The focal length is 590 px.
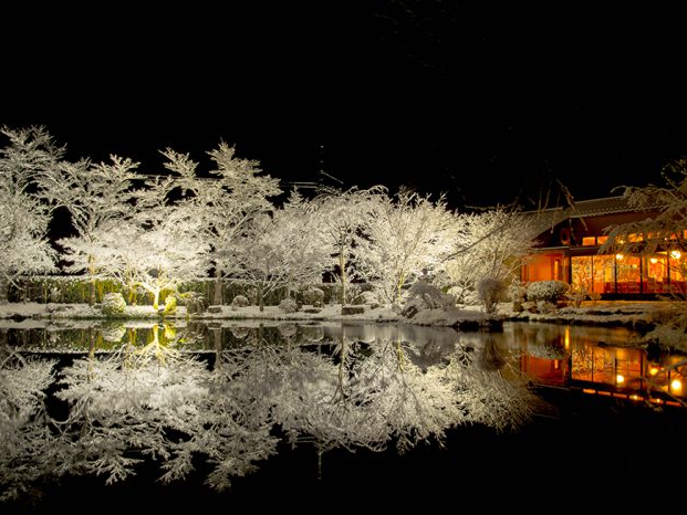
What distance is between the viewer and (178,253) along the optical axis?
2610cm

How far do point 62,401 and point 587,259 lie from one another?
29.1m

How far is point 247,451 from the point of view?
17.1ft

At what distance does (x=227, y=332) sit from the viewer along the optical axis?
62.5 feet

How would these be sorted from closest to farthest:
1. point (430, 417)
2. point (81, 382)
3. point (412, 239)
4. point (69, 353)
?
1. point (430, 417)
2. point (81, 382)
3. point (69, 353)
4. point (412, 239)

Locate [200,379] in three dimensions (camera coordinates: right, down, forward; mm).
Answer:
(-2232, 1911, 9125)

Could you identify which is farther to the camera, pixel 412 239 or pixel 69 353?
pixel 412 239

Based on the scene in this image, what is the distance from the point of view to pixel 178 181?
2914 cm

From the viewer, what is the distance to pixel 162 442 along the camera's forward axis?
5550 millimetres

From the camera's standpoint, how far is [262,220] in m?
28.0

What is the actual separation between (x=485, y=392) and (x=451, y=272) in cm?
2163

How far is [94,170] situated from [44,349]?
686 inches

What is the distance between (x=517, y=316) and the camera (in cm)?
2459

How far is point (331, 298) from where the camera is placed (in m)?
31.4

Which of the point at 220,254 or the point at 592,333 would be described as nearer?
the point at 592,333

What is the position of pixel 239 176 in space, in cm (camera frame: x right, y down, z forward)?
(-505, -395, 2837)

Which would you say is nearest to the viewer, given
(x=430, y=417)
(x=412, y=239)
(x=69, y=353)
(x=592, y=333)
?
(x=430, y=417)

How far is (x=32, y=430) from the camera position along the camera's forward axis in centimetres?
591

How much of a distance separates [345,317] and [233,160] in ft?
32.3

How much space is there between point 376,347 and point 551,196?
32.4ft

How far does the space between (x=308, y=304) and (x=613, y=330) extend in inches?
570

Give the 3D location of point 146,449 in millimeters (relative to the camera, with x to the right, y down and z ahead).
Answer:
(-1786, 1741, 5283)

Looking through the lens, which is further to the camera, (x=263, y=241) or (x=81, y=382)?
(x=263, y=241)
